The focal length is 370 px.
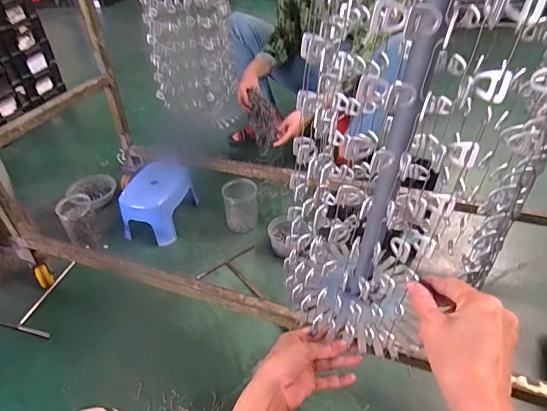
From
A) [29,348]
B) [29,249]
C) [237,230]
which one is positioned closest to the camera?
[29,348]

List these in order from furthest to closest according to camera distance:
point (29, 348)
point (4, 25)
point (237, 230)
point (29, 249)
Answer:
point (4, 25)
point (237, 230)
point (29, 249)
point (29, 348)

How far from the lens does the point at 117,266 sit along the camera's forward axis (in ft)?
2.706

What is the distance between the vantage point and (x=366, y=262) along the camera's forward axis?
50.7 cm

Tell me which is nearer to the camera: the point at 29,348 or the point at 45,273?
the point at 29,348

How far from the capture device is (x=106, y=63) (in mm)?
1091

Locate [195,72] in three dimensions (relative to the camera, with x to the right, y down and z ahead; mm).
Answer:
(-207, -350, 967)

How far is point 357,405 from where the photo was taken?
0.758 meters

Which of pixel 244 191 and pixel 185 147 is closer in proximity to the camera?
pixel 244 191

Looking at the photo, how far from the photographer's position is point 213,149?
5.683ft

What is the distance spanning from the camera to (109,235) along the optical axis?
46.59 inches

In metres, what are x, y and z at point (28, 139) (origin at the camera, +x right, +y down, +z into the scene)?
(-1.163, -0.315, 1.673)

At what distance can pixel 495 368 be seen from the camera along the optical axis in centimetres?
28.9

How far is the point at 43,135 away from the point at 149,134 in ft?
1.708

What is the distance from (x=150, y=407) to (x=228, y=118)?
0.764 meters

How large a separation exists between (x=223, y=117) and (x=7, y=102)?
51.23 inches

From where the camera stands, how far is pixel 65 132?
1.779m

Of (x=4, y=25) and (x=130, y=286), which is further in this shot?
(x=4, y=25)

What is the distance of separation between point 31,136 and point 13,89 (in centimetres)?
24.7

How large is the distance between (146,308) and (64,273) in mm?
303

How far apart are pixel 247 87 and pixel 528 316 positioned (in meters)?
1.020

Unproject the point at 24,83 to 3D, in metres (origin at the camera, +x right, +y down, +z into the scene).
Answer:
(-1.245, -0.609, 1.755)

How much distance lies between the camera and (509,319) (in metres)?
0.305
